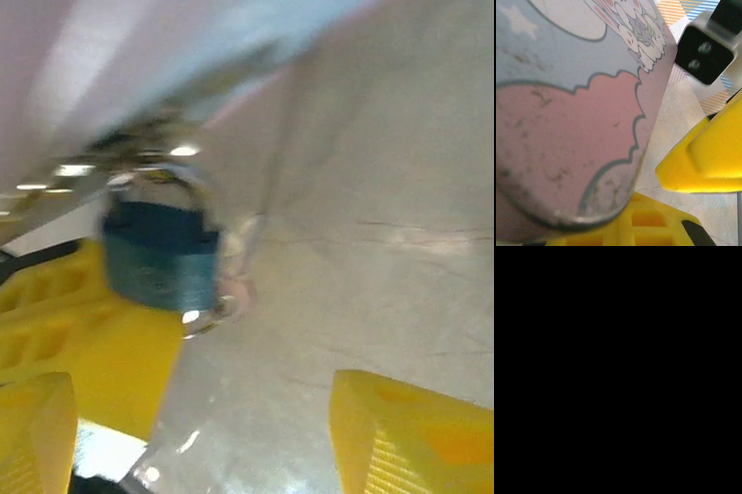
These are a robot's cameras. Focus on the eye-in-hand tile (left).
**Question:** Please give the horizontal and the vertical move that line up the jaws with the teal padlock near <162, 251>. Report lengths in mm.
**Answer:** Left: 7mm, up: 25mm

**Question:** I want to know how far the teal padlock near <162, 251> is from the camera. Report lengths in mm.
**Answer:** 91mm

